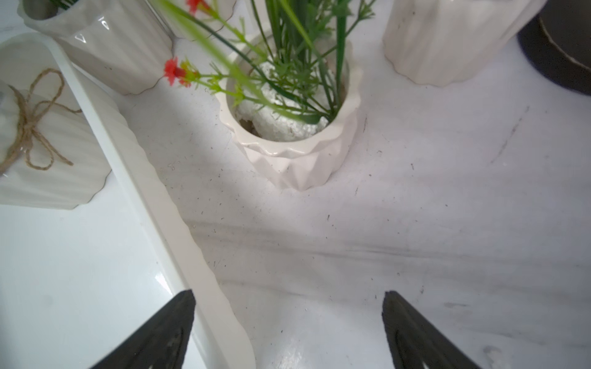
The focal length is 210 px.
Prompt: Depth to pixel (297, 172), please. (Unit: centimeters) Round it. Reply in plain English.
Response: Seen from the camera, pixel (297, 172) lies at a depth of 13 centimeters.

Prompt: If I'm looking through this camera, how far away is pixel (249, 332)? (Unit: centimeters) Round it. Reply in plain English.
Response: Pixel (249, 332) is at a depth of 16 centimeters.

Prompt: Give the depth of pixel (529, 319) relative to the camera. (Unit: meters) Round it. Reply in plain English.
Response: From where the picture was taken, pixel (529, 319) is about 0.14 meters away.

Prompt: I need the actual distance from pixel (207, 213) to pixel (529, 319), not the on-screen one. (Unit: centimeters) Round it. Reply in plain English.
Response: The distance of pixel (207, 213) from pixel (529, 319) is about 25 centimeters.

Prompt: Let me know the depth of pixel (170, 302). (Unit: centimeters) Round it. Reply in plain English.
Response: Pixel (170, 302) has a depth from the camera of 8 centimeters.

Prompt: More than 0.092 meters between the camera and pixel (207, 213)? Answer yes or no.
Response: yes

